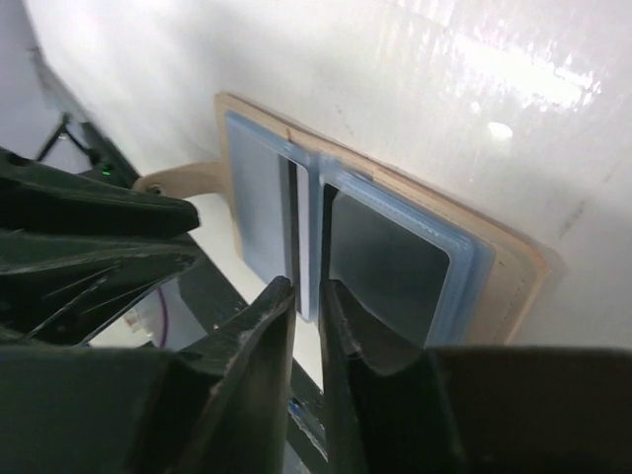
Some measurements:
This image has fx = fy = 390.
Operator: how far away is the surface at (328, 28) from the camera in this shot
Answer in millimeters.
Robot: About 123 mm.
Operator: Work out whether the surface at (272, 241) or the surface at (99, 179) is the more distant one.
Robot: The surface at (99, 179).
Operator: which one closer to camera, the surface at (393, 28) or the surface at (561, 137)?
Robot: The surface at (561, 137).
Operator: depth from camera for the surface at (379, 357)
Answer in millimeters.
Robot: About 70 mm.
Operator: Estimate how far from the lens the surface at (319, 260) is. Answer in millimeters.
Robot: About 173 mm.
